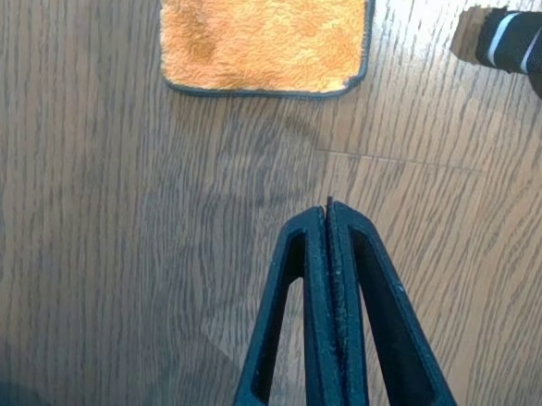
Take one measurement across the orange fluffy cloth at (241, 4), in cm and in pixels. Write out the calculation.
Real size ≈ 13.2 cm
Opposite edges: (162, 4), (368, 4)
Size in the image = 368 - 162 = 206 px
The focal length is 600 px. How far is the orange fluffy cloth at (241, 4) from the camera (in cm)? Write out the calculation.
Distance from the camera = focal length × real size / size in the image = 600 × 13.2 / 206 = 38.4 cm
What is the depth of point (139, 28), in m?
0.395
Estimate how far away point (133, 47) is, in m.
0.400
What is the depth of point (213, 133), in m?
0.418
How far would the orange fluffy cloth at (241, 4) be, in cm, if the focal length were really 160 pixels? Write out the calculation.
Distance from the camera = focal length × real size / size in the image = 160 × 13.2 / 206 = 10.3 cm
